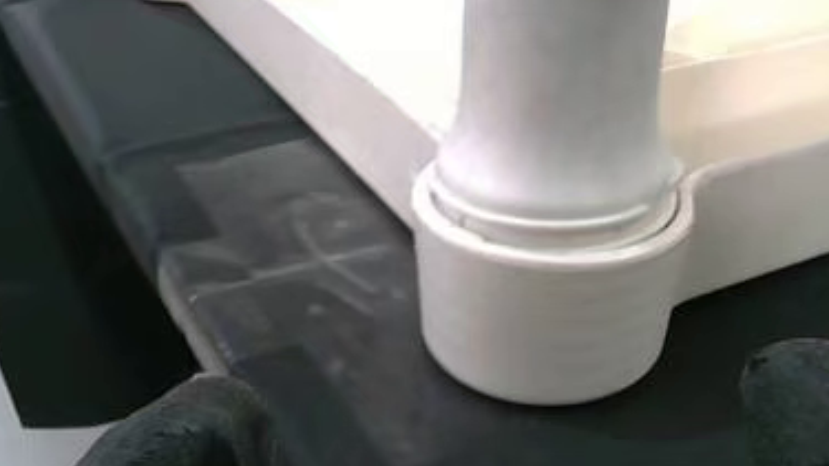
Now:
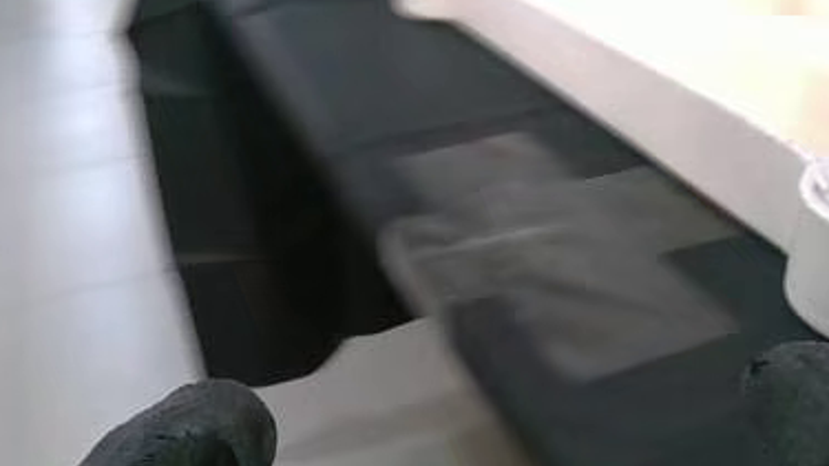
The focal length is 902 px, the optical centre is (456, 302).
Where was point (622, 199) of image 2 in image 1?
hidden
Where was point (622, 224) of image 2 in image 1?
hidden
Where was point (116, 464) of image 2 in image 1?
on the gripper
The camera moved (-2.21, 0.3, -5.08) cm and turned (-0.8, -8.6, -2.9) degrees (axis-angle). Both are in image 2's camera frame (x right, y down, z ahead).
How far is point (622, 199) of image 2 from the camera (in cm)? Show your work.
Same point in image 1: hidden, so can't triangulate
Depth by eye ≈ 29.0 cm
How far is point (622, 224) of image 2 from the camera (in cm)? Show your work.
Same point in image 1: hidden, so can't triangulate
Depth by eye ≈ 27.8 cm
